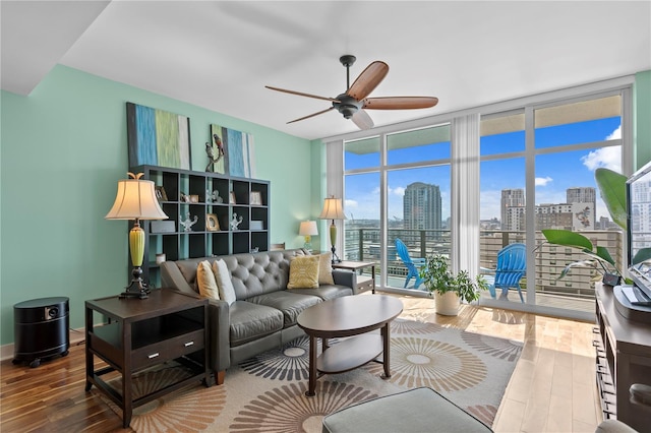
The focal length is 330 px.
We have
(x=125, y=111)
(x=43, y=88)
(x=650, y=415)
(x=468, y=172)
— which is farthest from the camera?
(x=468, y=172)

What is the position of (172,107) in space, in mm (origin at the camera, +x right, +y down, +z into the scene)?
(-1920, -1371, 4109)

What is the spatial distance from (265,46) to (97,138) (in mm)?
2087

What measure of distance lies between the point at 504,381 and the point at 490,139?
3.32m

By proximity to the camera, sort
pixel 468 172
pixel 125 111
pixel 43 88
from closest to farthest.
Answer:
pixel 43 88
pixel 125 111
pixel 468 172

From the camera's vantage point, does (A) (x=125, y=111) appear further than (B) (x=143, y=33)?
Yes

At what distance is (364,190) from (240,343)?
153 inches

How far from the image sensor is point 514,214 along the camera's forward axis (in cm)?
441

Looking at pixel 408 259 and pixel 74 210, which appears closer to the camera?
pixel 74 210

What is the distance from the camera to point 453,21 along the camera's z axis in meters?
2.56

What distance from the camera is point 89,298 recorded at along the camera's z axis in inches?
134

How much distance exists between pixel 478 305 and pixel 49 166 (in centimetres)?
530

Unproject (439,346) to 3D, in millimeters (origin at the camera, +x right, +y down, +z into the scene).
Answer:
(1095, 1240, 3135)

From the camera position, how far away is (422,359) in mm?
2844

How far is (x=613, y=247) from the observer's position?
3789 millimetres

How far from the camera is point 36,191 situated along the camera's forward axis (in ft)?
10.1

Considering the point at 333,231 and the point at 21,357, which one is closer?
the point at 21,357

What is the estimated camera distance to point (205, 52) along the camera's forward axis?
3006 mm

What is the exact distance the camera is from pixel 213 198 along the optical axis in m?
4.33

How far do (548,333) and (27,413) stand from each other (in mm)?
4469

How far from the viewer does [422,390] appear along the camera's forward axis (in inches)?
58.6

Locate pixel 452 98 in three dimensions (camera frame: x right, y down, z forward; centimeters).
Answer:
(161, -150, 416)

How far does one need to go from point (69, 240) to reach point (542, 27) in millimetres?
4687
